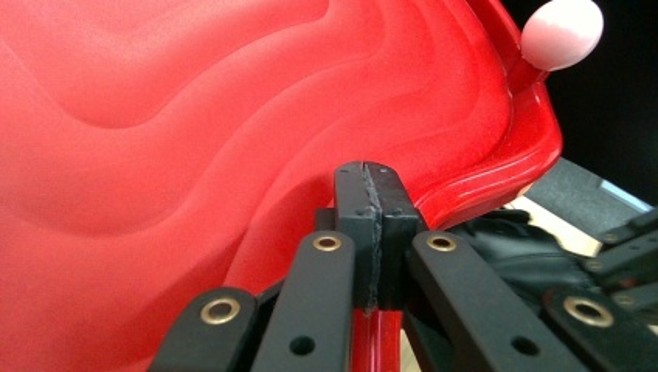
Could you figure out which of point (x=377, y=101) and point (x=492, y=20) is farther away? Answer in a sentence.
Answer: Of point (x=377, y=101) and point (x=492, y=20), the one farther from the camera is point (x=492, y=20).
Tell me whether point (x=481, y=50) is closer to the camera than point (x=218, y=120).
Answer: no
Where along the depth axis is point (x=539, y=56), counting from the camera? Tell me briefly.
Answer: The image puts point (x=539, y=56) at a depth of 155 millimeters.
farther from camera: point (x=508, y=103) than point (x=574, y=33)?
Answer: yes
how far apart point (x=218, y=120) and point (x=508, y=103)
Tell me briefly.
Answer: The Euclidean distance from point (x=218, y=120) to point (x=508, y=103) measures 142 millimeters.
